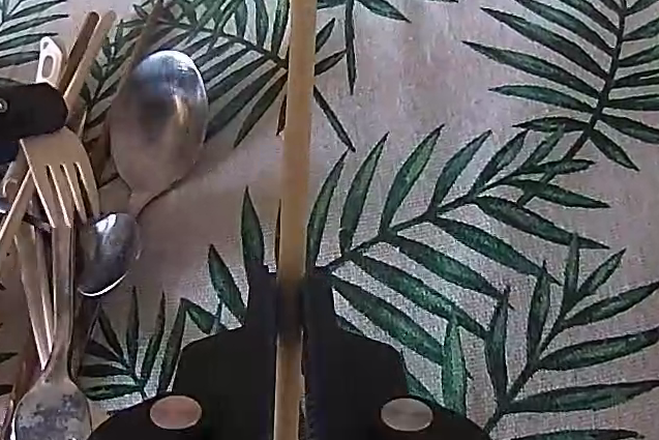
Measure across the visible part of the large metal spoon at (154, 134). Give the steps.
Physical size ≈ 8.3 cm
Endpoints: (117, 284), (175, 50)
Apparent size = √((175 − 117)² + (284 − 50)²) = 241 px
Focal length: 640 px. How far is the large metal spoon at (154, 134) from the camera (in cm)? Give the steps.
Depth = focal length × physical size / apparent size = 640 × 8.3 / 241 = 22.0 cm
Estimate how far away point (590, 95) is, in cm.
18.1
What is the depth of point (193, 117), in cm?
21.2
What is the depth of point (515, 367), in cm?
14.9
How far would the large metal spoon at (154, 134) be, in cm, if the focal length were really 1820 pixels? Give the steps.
Depth = focal length × physical size / apparent size = 1820 × 8.3 / 241 = 62.7 cm
